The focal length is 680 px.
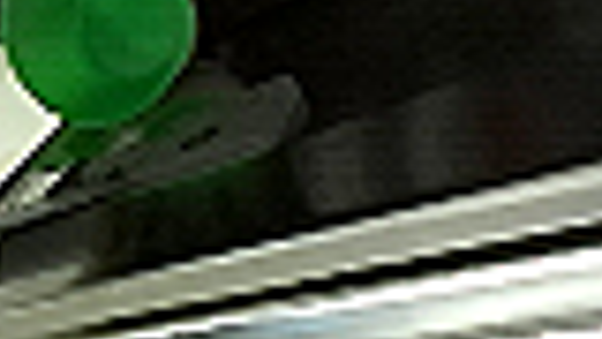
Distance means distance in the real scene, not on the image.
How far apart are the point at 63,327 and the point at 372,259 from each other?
0.158 m

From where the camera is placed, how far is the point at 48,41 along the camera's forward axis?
450mm

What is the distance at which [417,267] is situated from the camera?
225 millimetres

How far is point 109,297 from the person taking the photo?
0.959ft

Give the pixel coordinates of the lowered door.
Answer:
(402, 305)

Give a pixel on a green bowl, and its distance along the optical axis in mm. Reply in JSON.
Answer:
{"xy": [101, 11], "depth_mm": 461}

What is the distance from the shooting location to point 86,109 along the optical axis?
46.4 centimetres

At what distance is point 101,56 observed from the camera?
1.508ft

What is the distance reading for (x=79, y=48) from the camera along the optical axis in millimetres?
458

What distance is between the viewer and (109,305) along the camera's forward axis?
29.2 cm

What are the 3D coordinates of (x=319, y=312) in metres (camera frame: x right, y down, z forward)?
(0.006, 0.049, 0.237)

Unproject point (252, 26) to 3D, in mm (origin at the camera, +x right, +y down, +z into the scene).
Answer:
(-48, -138, 651)

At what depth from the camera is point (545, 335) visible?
0.685 ft
